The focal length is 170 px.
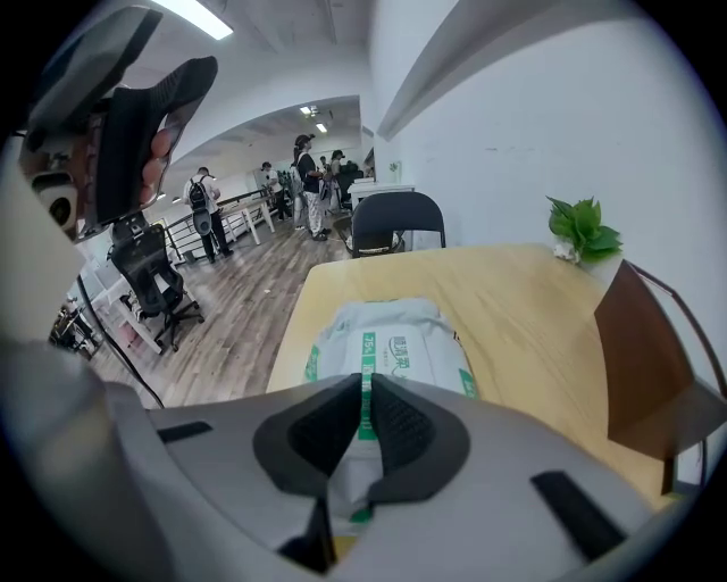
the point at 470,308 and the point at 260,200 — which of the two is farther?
the point at 260,200

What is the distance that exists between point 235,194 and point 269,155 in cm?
132.8

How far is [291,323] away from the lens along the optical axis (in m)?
0.226

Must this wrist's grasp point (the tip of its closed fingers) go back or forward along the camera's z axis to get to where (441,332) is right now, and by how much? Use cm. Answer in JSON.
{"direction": "forward", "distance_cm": 3.9}

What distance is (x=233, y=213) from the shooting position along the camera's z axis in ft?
8.606

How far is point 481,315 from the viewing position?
195 mm

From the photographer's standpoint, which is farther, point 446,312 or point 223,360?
point 223,360

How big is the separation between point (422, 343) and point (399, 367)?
2.9 centimetres

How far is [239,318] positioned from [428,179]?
1.936 metres

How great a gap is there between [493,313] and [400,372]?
16.3 cm

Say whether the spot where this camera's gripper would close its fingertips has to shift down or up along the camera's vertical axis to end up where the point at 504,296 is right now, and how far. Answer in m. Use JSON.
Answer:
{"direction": "up", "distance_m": 0.045}

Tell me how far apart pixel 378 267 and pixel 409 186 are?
1.476 metres

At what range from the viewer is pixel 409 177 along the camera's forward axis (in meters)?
1.496

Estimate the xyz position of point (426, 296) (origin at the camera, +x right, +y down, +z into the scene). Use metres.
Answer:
(0.084, 0.007, 0.238)

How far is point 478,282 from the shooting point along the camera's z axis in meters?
0.249

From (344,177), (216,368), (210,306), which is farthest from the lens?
(344,177)

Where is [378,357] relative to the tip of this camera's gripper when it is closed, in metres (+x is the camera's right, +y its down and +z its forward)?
(0.016, -0.002, 0.020)

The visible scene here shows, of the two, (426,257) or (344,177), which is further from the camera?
(344,177)

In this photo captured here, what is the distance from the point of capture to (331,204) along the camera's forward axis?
296.2cm

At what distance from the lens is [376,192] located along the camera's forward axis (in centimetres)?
146.5

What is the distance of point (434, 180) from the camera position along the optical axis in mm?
999

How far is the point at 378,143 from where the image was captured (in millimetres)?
2148

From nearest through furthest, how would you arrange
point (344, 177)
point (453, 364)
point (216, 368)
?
point (453, 364) < point (216, 368) < point (344, 177)

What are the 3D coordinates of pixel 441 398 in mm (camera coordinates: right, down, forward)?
(34, 50, 69)

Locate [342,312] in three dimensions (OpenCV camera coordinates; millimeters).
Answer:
(-26, 22, 177)

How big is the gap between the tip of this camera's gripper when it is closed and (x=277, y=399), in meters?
0.054

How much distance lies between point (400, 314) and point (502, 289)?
196 mm
